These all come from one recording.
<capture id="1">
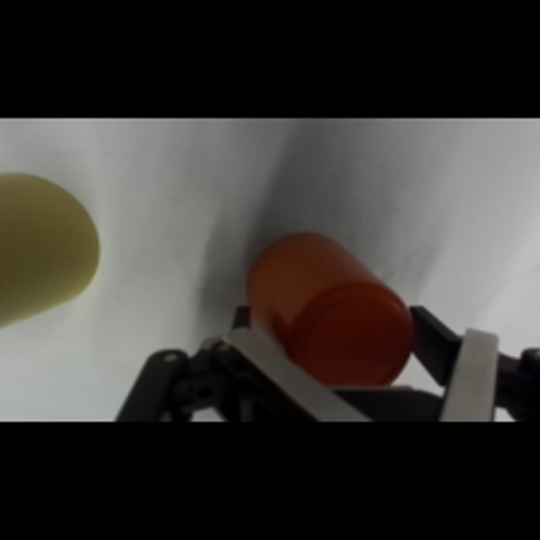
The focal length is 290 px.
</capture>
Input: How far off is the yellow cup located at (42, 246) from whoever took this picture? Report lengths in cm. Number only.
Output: 12.8
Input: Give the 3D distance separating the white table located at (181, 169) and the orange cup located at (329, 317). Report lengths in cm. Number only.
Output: 12.1
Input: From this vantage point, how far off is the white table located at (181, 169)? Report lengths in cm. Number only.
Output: 17.0
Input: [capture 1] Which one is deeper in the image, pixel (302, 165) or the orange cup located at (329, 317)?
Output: pixel (302, 165)
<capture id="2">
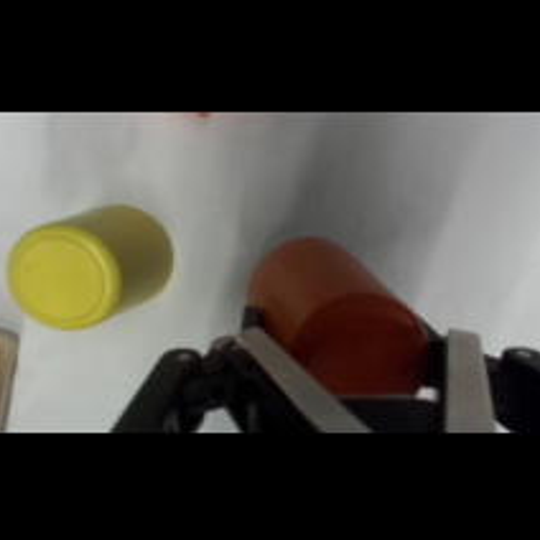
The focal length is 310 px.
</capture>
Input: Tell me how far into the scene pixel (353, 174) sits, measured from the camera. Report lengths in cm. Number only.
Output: 23.5
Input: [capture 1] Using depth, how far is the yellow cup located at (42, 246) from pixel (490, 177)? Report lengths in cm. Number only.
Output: 26.8
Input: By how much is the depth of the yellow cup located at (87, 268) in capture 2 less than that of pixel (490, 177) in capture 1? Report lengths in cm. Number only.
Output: 4.5
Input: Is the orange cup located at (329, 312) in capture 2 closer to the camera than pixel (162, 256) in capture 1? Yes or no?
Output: Yes.
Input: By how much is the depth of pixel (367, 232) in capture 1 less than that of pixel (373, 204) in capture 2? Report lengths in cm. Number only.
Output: 4.4
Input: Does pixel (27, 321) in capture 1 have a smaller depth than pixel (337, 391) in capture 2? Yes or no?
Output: No.
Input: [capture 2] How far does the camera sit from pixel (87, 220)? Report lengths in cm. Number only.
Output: 17.0
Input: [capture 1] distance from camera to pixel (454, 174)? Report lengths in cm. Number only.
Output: 19.6
